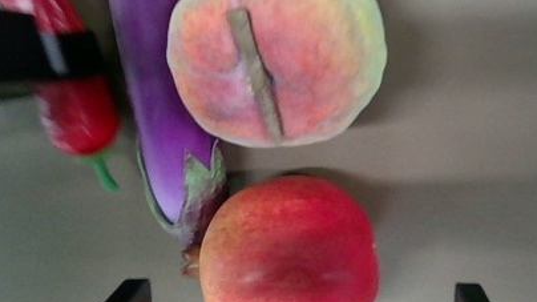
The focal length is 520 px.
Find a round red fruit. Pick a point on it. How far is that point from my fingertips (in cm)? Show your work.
Where the fingertips would meet: pixel (307, 294), depth: about 16.4 cm
Round red fruit: pixel (290, 266), depth: about 19.6 cm
Forward = object depth - fingertip depth = 19.6 - 16.4 = 3.2 cm
Right of the fingertips: about -0.8 cm
Down from the fingertips: about 0.1 cm
Straight-line distance = sqrt(forward^2 + right^2 + down^2) = sqrt(3.2^2 + (-0.8)^2 + 0.1^2) = 3.3 cm
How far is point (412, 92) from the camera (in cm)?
23.3
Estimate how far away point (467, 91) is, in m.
0.229
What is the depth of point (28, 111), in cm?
27.2
